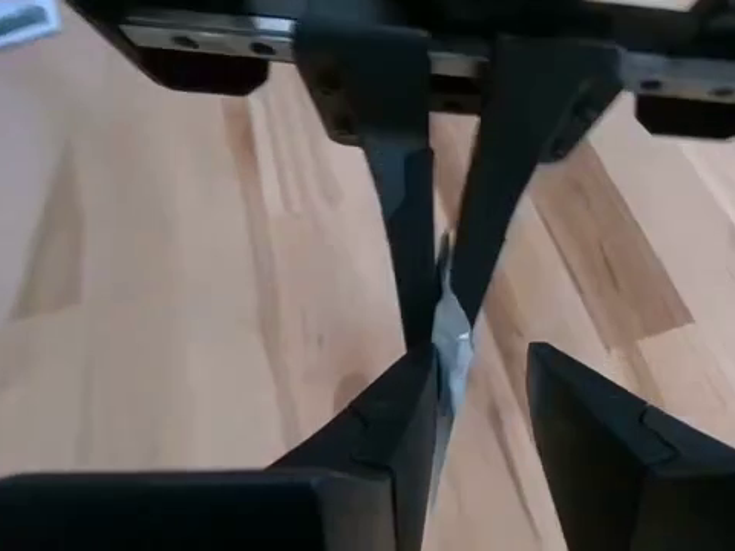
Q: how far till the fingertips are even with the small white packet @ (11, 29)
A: About 27.4 cm.
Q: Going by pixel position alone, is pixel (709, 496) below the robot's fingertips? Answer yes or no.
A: Yes.
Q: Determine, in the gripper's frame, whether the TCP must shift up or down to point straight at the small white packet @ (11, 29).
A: Up.
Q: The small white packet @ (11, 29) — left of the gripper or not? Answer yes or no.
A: yes
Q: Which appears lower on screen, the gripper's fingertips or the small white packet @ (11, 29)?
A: The gripper's fingertips.
